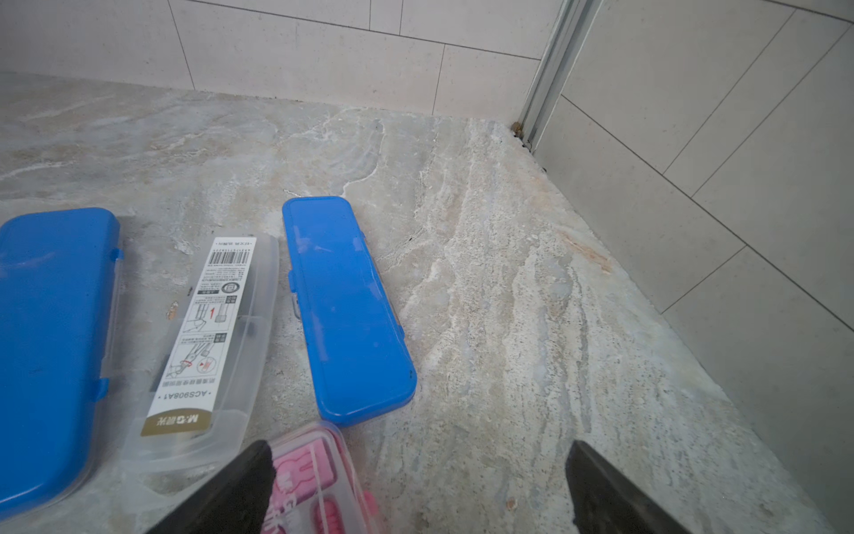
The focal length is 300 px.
* **the blue case at (363,371) depth (from camera):** 15.3 cm
* **the blue case at (363,371) width, estimated:** 5.0 cm
* **lens-to-barcode label at (223,256) distance:** 18.4 cm
